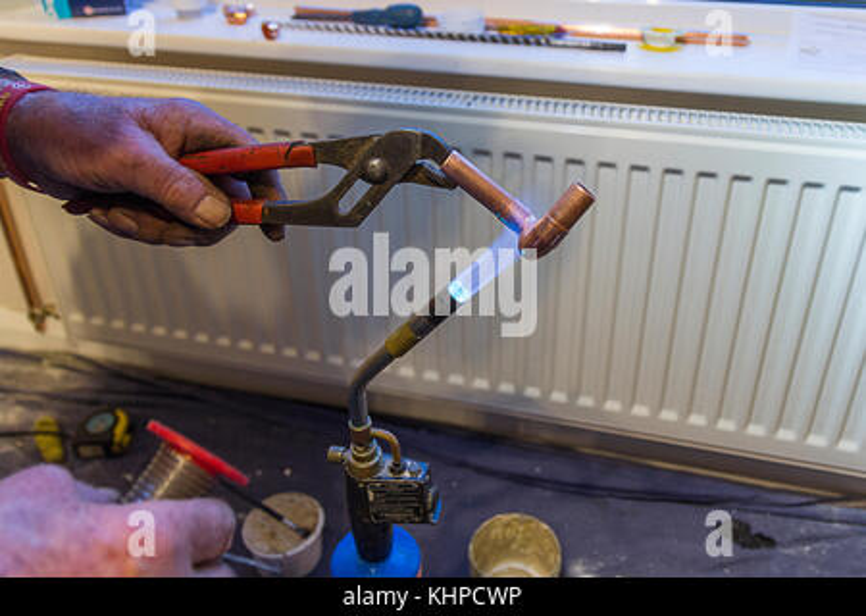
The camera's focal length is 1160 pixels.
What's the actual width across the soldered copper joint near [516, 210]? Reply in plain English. Approximately 4.7 cm.
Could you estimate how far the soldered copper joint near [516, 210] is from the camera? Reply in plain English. Looks like 71.5 cm.
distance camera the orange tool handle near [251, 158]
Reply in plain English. Roughly 77.5 cm.
